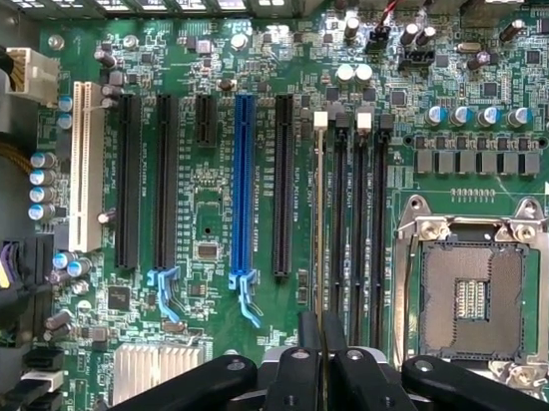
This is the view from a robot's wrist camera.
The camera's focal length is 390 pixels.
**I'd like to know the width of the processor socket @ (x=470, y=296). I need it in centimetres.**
Around 4.9 centimetres, I'd say.

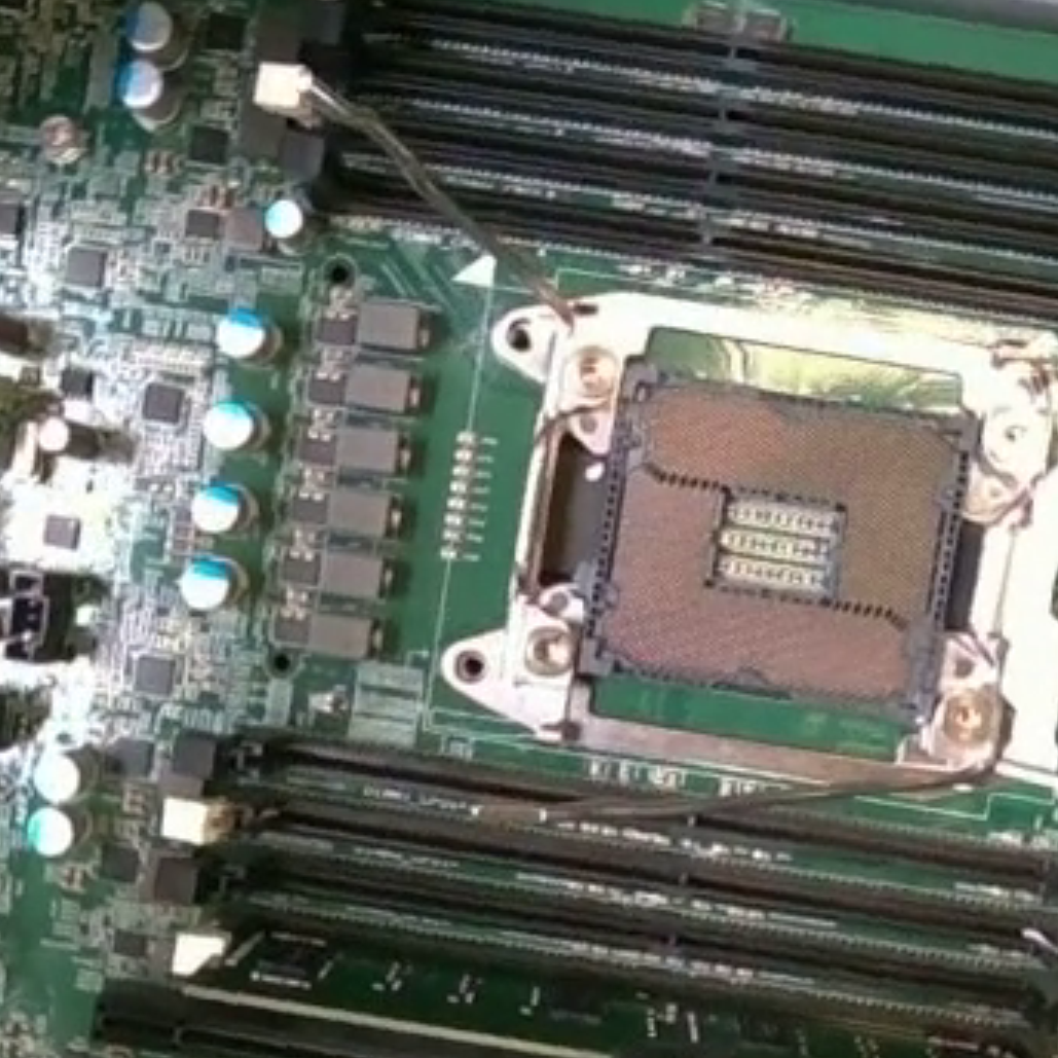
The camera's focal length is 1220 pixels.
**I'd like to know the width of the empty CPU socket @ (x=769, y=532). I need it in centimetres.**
Around 5.6 centimetres, I'd say.

